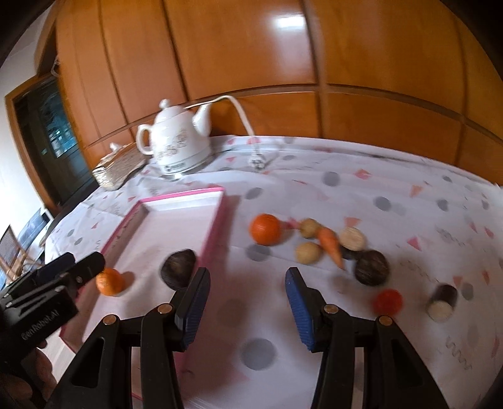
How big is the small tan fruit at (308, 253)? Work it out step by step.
True span ≈ 2.4 cm
Endpoints: (308, 241), (308, 264)
Span in pixels = 264 - 241 = 23 px
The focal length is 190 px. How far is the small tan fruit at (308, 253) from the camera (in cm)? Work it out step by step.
Distance from the camera = focal length * true span / span in pixels = 190 * 2.4 / 23 = 19.8 cm
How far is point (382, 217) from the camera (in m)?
0.23
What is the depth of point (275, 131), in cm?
45.2
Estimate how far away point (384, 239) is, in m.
0.21
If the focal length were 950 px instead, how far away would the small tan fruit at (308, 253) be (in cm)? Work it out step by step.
Distance from the camera = focal length * true span / span in pixels = 950 * 2.4 / 23 = 99.1 cm
